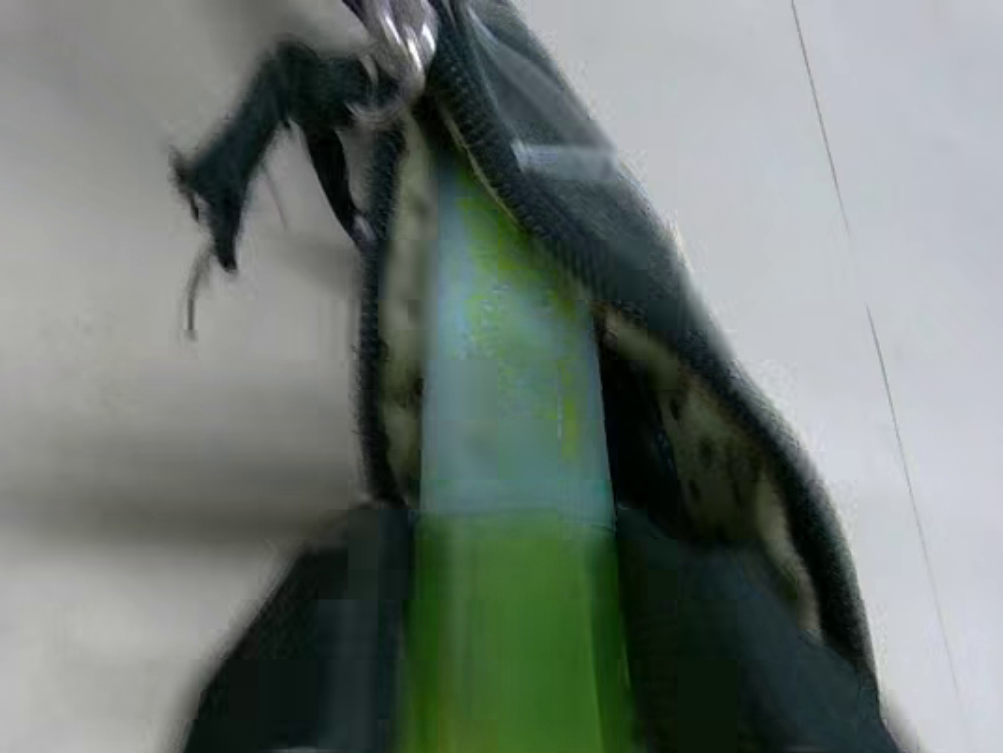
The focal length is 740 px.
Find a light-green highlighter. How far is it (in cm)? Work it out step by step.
Location: (513, 564)
Endpoints: (420, 497), (611, 501)
Size in the image = √((611 − 420)² + (501 − 497)²) = 191 px
Real size ≈ 2.4 cm
Depth = focal length × real size / size in the image = 740 × 2.4 / 191 = 9.3 cm
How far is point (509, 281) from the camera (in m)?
0.103
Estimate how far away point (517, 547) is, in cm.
9.1
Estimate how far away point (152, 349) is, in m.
0.146
